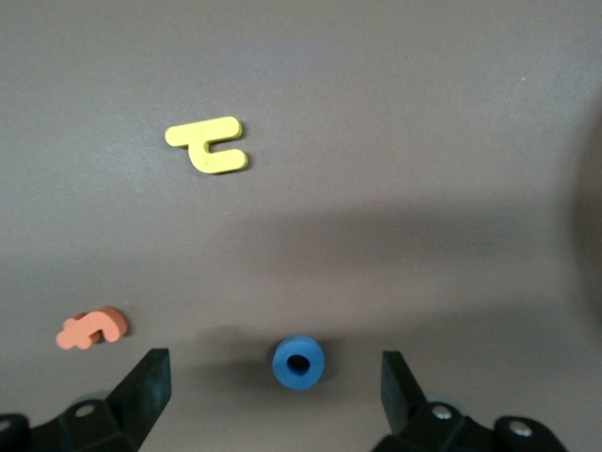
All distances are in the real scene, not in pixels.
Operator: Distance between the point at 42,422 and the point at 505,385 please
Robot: 239mm
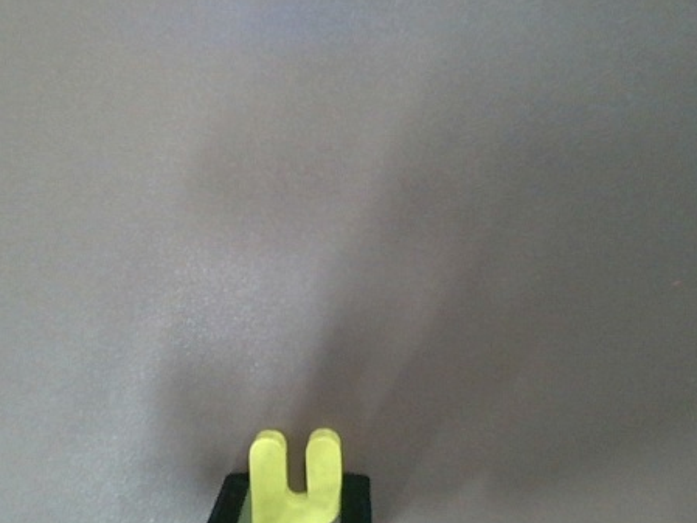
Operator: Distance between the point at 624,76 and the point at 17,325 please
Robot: 168mm
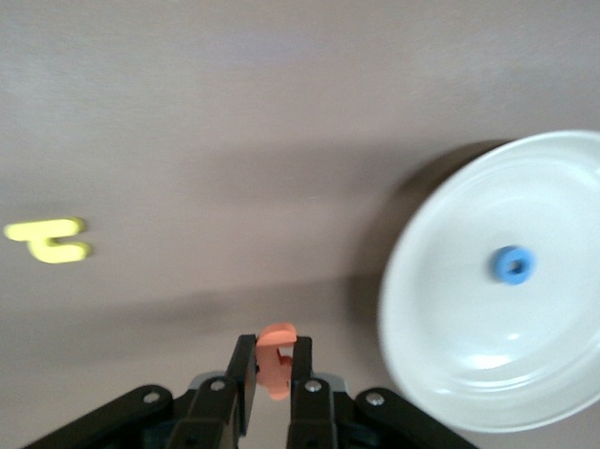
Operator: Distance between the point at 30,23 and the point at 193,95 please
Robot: 81mm
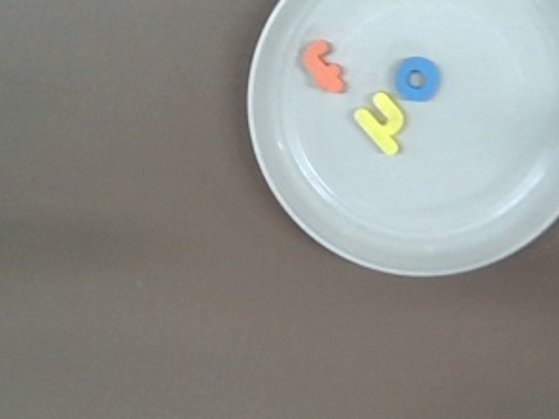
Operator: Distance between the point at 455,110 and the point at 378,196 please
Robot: 69mm
